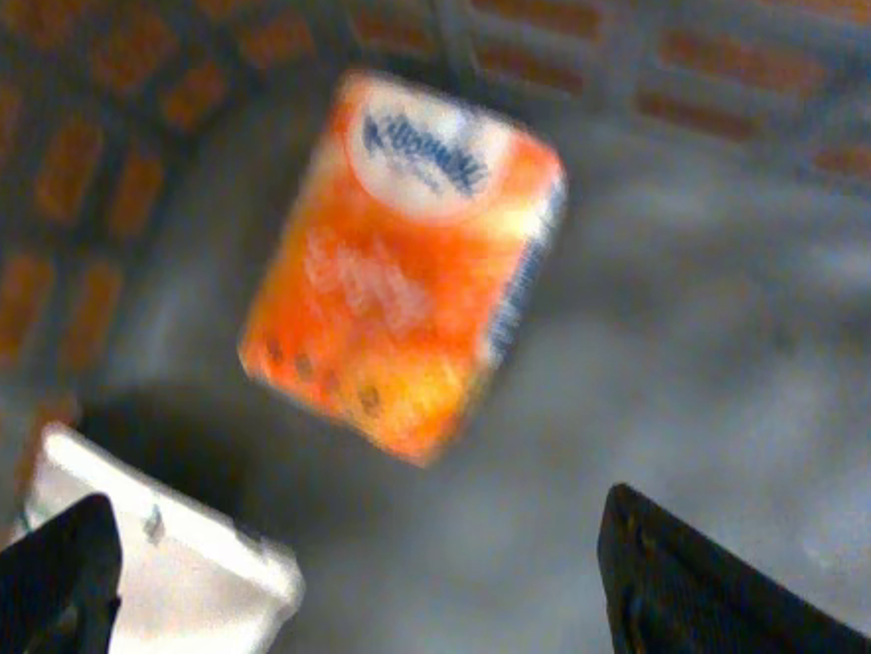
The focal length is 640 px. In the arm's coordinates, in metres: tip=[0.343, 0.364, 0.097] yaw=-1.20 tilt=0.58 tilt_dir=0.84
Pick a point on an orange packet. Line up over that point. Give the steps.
Orange packet: pixel (425, 216)
Where the gripper would land: (435, 449)
Error right in the picture ≈ 0.002 m
Error up in the picture ≈ 0.054 m
Picture right, in the arm's axes = (cos(yaw), sin(yaw)) = (cos(-1.20), sin(-1.20)) = (0.362, -0.932)
Picture up, in the arm's axes = (-sin(yaw), cos(yaw)) = (0.932, 0.362)
Move = error right × picture right + error up × picture up = 0.002 × (0.362, -0.932) + 0.054 × (0.932, 0.362) = (0.051, 0.018) m
Target = tip + move = (0.343, 0.364) + (0.051, 0.018) = (0.394, 0.382) m
Distance to move = √(0.051² + 0.018²) = 0.054 m
Lined up already (within 0.02 m)? 0.054 ≥ 0.02, so no
